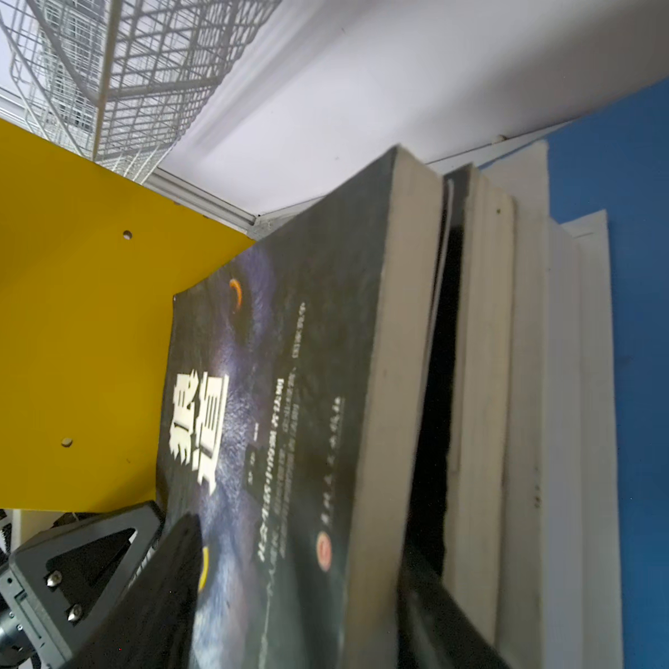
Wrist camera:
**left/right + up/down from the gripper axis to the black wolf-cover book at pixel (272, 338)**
0.2cm left, 3.3cm up

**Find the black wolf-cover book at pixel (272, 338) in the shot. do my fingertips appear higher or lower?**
Lower

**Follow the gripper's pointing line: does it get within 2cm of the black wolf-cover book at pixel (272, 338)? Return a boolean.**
False

